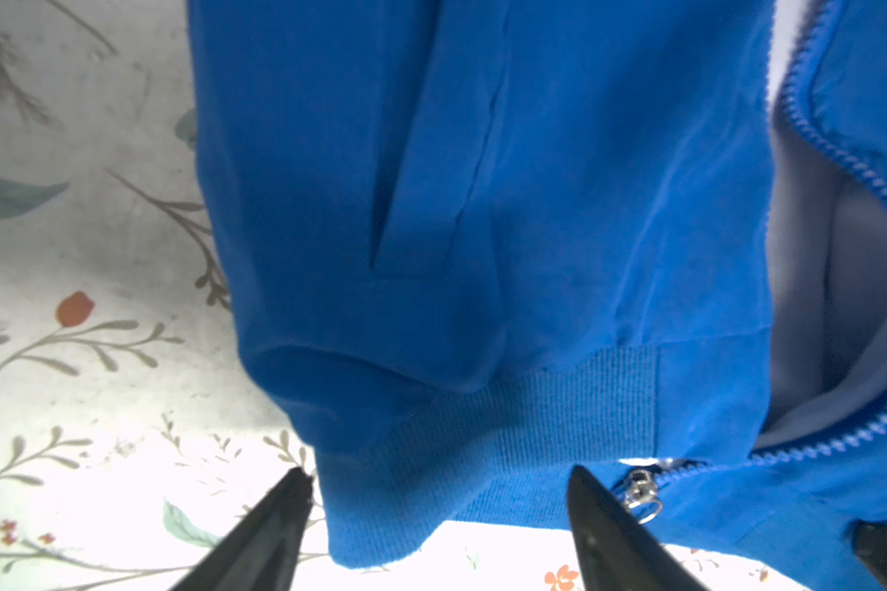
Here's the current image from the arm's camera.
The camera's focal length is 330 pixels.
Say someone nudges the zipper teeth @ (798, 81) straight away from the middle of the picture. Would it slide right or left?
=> Right
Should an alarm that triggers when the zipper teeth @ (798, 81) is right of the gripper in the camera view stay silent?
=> No
